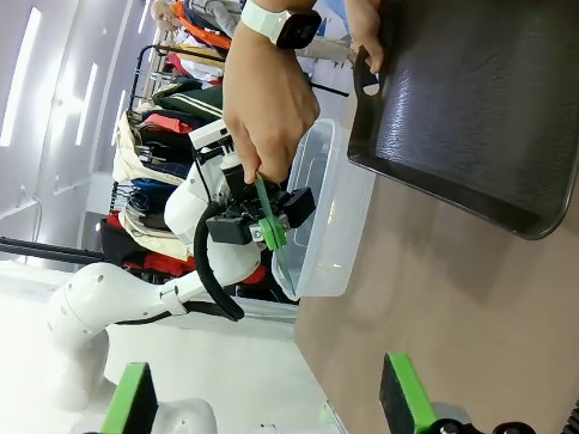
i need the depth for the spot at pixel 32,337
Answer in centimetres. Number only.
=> 169.6
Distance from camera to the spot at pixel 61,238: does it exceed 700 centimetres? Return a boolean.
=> false
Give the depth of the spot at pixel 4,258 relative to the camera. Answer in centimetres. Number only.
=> 215.1
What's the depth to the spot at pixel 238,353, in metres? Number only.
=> 1.949
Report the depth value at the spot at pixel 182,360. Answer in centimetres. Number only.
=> 189.8
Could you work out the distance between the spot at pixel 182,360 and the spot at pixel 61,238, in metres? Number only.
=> 3.680
